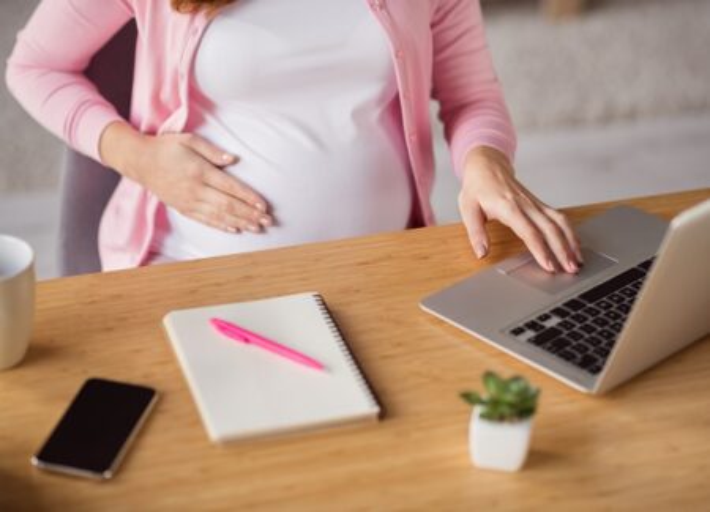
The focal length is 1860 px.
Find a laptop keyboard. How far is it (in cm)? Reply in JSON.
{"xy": [586, 322], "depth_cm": 180.3}
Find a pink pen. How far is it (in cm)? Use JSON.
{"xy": [264, 342], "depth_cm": 175.1}
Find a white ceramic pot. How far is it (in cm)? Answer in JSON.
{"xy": [499, 441], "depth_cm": 160.2}
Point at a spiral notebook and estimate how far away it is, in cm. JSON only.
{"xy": [265, 375], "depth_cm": 171.3}
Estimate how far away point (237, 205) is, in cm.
211.3
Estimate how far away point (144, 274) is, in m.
1.89
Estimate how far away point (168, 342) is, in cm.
178.0
